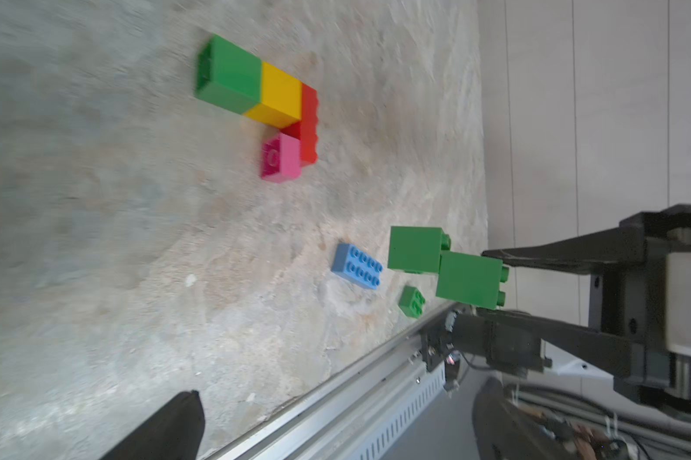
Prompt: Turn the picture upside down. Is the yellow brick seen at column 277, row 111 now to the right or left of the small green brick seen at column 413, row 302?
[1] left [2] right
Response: [2] right

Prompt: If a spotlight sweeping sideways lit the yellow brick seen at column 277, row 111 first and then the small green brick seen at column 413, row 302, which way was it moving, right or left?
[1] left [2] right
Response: [2] right

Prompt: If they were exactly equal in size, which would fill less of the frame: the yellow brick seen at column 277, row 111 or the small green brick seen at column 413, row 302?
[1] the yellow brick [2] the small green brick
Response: [2] the small green brick

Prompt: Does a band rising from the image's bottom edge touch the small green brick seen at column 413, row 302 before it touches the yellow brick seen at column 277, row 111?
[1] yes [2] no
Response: [1] yes

